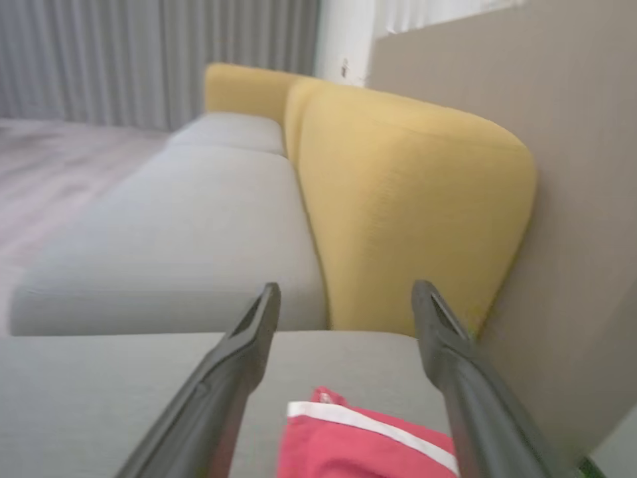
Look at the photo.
> Is the garment at <367, 441> at less than 110 millimetres from the camera? Format: JSON
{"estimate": false}
> What's the distance between the beige wall at <613, 166> and the garment at <367, 441> (mm)? Format: JSON
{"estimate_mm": 492}
> From where this photo was taken, how far away is the beige wall at <613, 166> (mm)? Format: JSON
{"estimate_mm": 429}
> what is distance of the point at <195, 318> to the camera
Answer in mm. Format: JSON
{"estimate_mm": 598}
